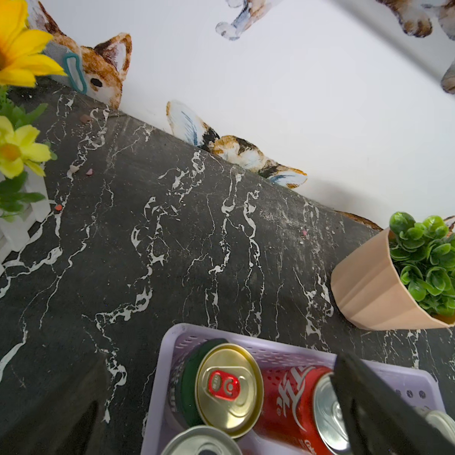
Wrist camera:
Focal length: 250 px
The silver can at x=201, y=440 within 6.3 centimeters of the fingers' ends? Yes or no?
No
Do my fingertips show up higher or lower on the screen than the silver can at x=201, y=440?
Higher
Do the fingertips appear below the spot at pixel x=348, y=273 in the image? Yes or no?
Yes
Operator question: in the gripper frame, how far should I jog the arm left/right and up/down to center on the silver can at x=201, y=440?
Left: 1.4 centimeters / down: 8.5 centimeters
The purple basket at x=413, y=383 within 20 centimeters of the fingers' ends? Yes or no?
No
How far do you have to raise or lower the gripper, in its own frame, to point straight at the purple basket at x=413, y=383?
Down: 22.7 centimeters
